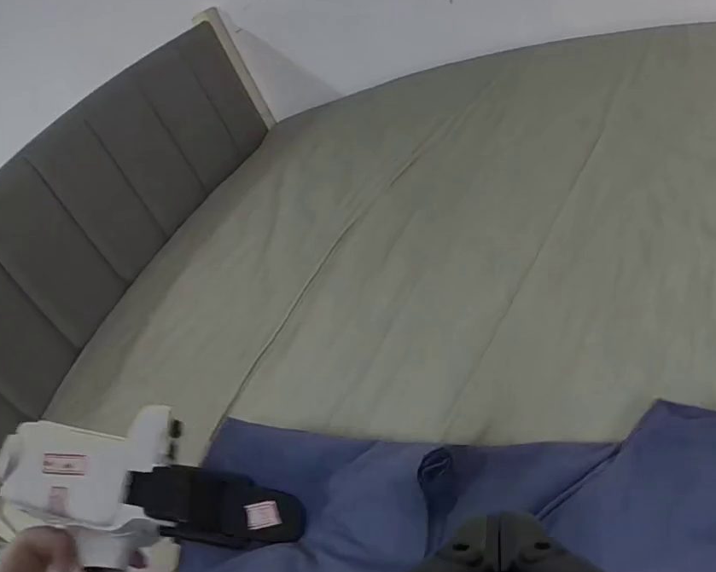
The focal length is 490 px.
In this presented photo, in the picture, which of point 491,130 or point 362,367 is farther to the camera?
point 491,130

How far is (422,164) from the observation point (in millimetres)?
695

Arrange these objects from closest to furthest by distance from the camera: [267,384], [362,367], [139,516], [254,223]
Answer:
[139,516], [362,367], [267,384], [254,223]

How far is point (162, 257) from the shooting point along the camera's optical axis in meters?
0.962

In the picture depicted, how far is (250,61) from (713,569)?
1442 millimetres

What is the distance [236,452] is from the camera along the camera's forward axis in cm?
42.9

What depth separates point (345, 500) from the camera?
1.083 feet

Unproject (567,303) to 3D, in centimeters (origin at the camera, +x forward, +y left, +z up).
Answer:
(37.7, -17.4, -1.3)

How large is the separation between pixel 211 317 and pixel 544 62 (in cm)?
74.8

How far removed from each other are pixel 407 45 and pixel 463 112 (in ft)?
1.391

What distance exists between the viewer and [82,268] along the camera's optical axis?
87.4 centimetres

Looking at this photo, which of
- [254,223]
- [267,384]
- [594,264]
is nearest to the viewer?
[594,264]

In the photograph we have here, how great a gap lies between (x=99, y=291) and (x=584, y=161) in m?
0.883

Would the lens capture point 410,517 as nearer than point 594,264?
Yes

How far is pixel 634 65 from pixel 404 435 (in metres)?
0.724

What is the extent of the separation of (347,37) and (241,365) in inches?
36.34

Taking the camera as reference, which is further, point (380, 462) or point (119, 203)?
point (119, 203)

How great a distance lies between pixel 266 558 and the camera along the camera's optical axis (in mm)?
321

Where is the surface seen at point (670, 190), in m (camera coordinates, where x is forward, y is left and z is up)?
(0.414, -0.310, 0.104)

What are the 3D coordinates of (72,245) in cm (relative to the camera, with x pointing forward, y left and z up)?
(85.9, 55.9, 8.2)

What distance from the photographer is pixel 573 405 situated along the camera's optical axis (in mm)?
308

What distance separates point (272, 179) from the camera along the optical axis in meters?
0.958

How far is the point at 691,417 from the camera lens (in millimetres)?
244
